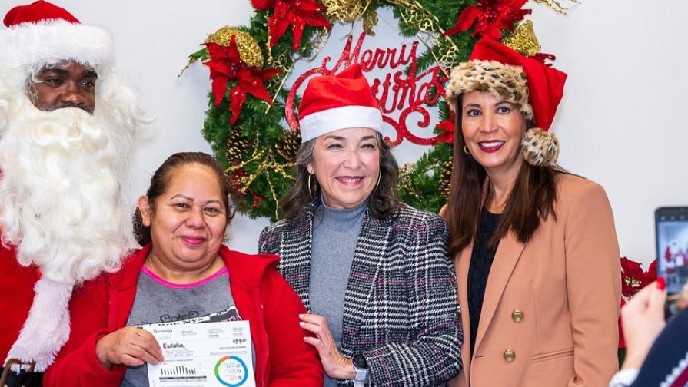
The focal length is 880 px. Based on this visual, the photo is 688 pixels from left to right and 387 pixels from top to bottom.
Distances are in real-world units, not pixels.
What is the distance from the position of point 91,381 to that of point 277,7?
214cm

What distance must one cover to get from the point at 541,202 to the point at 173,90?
6.99ft

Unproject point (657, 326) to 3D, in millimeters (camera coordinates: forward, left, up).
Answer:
(1700, -593, -253)

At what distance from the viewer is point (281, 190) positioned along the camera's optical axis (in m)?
4.05

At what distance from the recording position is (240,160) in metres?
4.07

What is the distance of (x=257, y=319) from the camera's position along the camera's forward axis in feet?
8.68

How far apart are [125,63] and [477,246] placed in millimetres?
2180

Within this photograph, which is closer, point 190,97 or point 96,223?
point 96,223

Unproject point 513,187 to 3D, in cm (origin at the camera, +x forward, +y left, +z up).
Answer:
(307, -58, 2)

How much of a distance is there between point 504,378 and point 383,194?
2.37 feet

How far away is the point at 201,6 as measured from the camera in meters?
4.35

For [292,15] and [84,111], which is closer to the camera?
[84,111]

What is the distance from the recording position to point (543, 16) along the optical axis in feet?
14.2

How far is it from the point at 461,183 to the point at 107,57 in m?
1.32

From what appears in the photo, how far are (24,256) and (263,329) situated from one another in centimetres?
75

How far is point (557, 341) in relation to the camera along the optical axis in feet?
9.42

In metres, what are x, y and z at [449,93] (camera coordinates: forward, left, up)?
(3.15, -0.37, 0.36)

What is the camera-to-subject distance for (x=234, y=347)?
8.21 ft

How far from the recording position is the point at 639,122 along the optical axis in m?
4.35

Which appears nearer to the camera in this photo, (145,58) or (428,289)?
(428,289)

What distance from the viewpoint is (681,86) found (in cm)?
435
